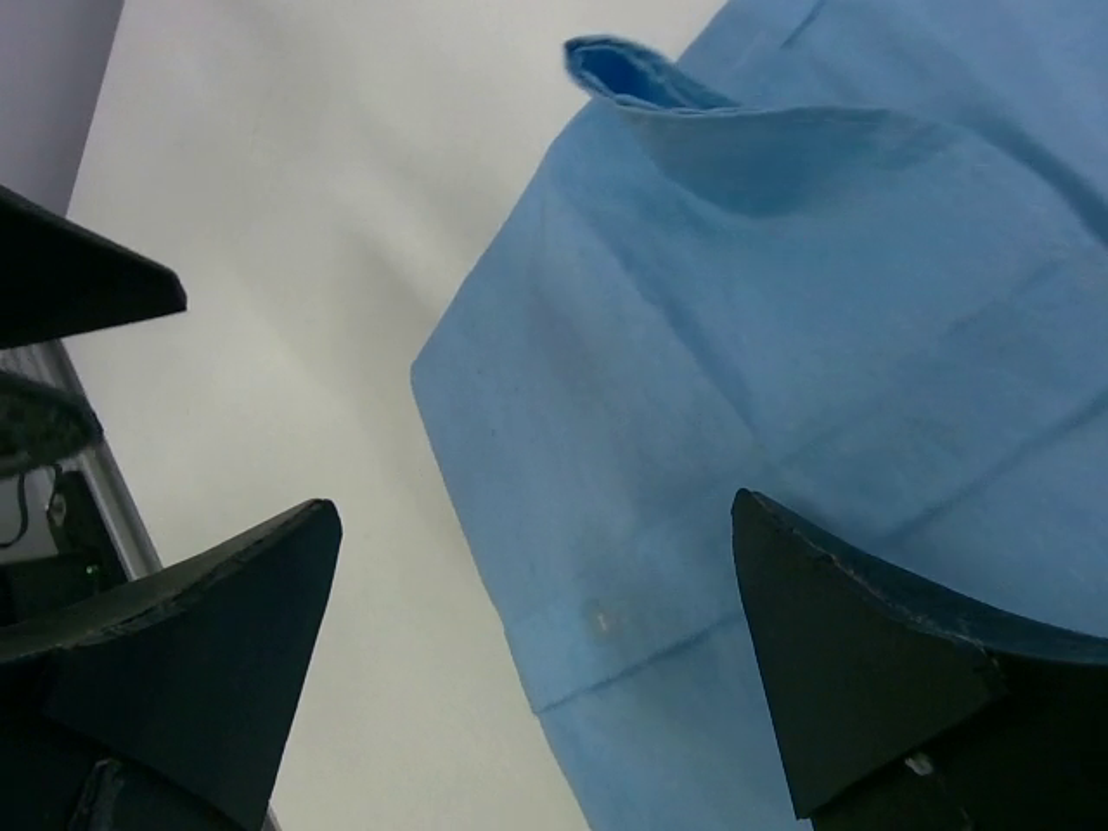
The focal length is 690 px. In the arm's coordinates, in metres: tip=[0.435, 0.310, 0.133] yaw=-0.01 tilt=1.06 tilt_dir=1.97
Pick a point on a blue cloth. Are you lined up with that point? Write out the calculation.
Blue cloth: pixel (802, 276)
Spot straight below the gripper: (680, 492)
Gap right in the picture ≈ 0.036 m
Gap up in the picture ≈ 0.061 m
Picture right, in the arm's axes = (cos(yaw), sin(yaw)) = (cos(-0.01), sin(-0.01)) = (1.000, -0.010)
Picture up, in the arm's axes = (-sin(yaw), cos(yaw)) = (0.010, 1.000)
Move = gap right × picture right + gap up × picture up = 0.036 × (1.000, -0.010) + 0.061 × (0.010, 1.000) = (0.037, 0.061) m
Target = tip + move = (0.435, 0.310) + (0.037, 0.061) = (0.472, 0.371) m
Length of the move = √(0.037² + 0.061²) = 0.071 m
Lined up (within 0.02 m)? 0.071 ≥ 0.02, so no
